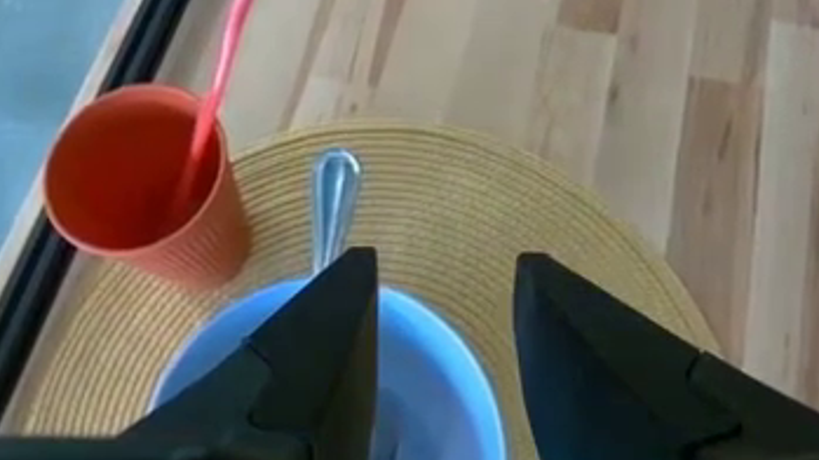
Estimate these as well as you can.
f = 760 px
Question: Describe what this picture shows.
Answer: A black gripper reaches over a blue bowl with a metal utensil in it, next to an orange-red cup holding a pink stick-like item, on a round woven placemat on a wooden surface.

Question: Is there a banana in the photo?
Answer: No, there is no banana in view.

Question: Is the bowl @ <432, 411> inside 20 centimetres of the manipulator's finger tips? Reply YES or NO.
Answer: NO.

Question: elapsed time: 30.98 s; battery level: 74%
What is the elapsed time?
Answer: The elapsed time is 30.98 s.

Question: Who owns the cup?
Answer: Can't tell from the photo.

